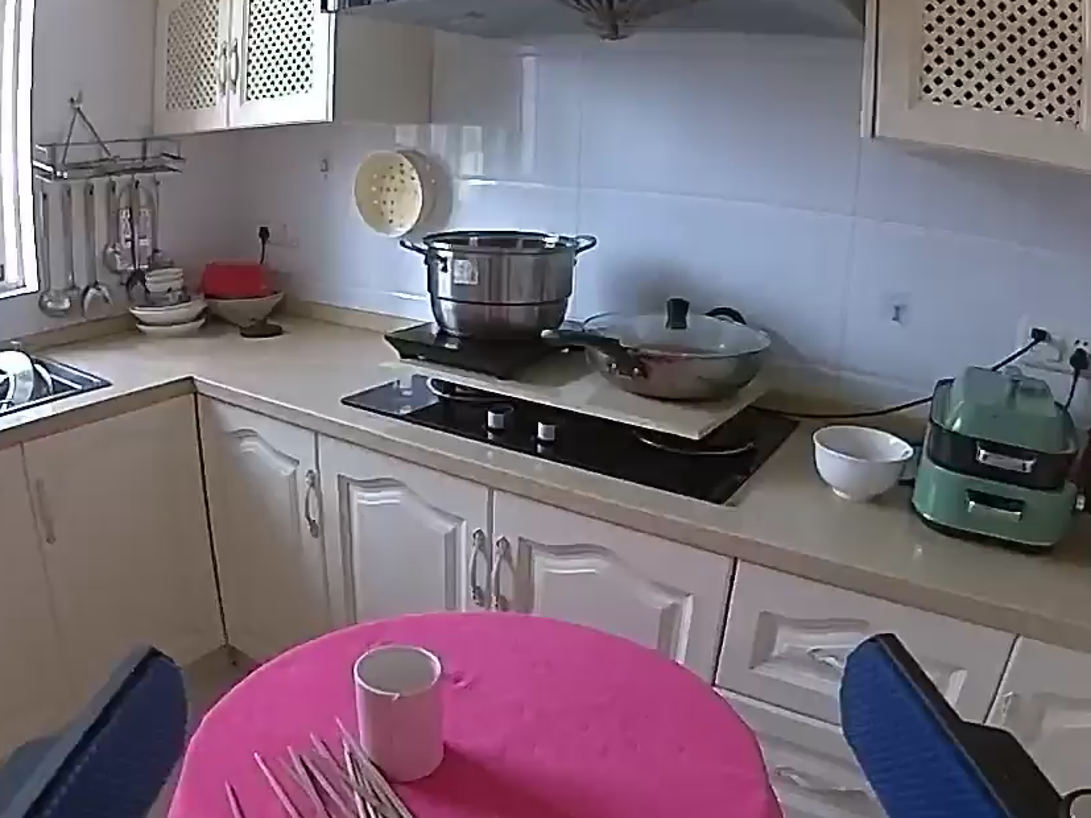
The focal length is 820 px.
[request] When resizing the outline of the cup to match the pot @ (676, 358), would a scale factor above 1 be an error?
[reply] no
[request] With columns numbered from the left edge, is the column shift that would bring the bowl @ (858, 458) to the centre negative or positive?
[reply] negative
